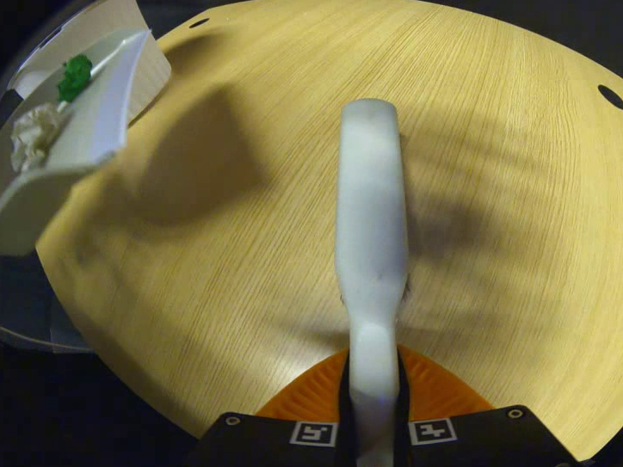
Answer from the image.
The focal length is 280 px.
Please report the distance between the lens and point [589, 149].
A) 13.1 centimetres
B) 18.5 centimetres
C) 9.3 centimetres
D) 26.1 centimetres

A) 13.1 centimetres

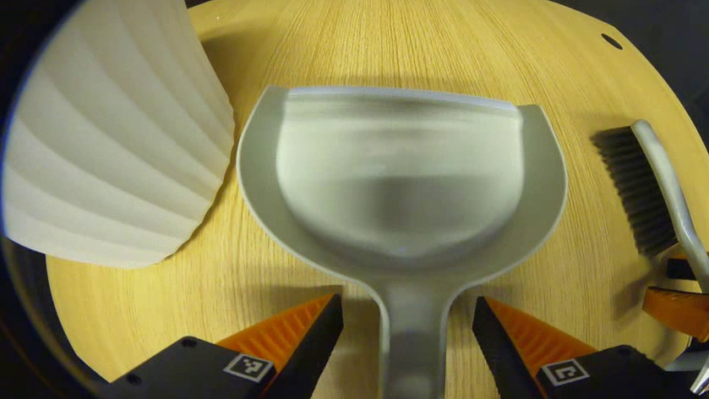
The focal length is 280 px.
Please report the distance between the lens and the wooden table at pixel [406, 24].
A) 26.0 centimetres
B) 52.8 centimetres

A) 26.0 centimetres

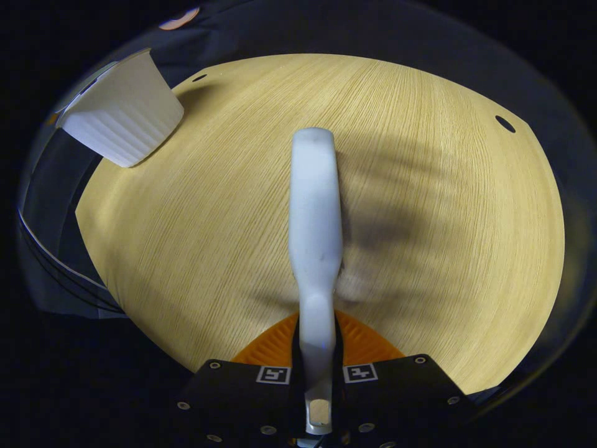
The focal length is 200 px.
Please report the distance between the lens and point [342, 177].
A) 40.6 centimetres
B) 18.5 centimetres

B) 18.5 centimetres

